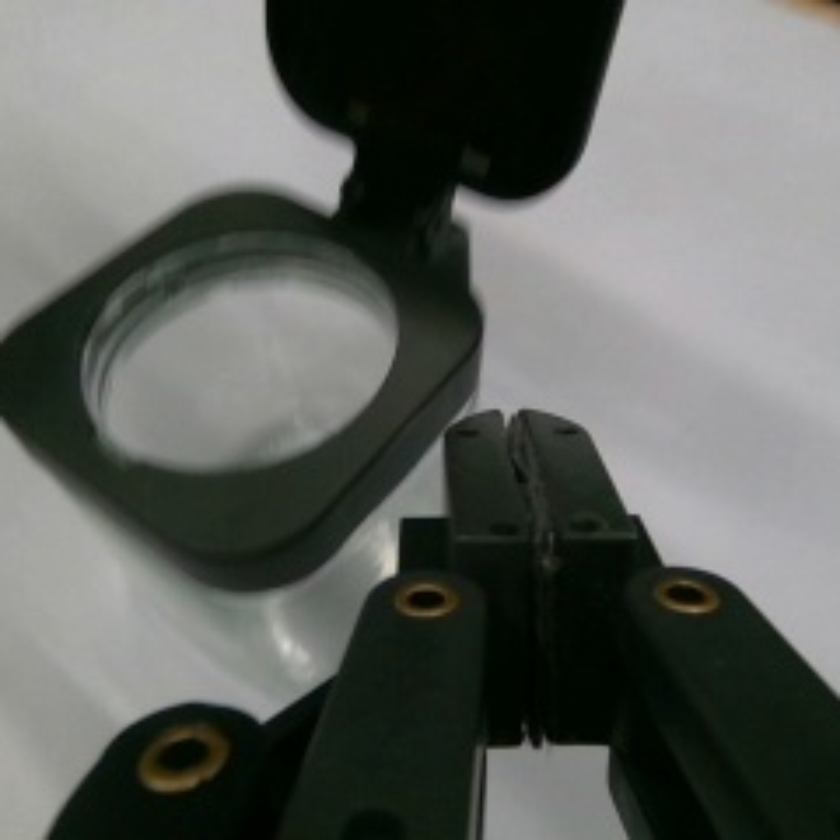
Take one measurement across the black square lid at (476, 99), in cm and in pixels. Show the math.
Physical span ≈ 6.2 cm
Edge pixels: (295, 99), (596, 99)
Span in pixels = 596 - 295 = 301 px
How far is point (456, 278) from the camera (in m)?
0.143
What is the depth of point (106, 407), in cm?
13.3
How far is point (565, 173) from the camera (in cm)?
14.9
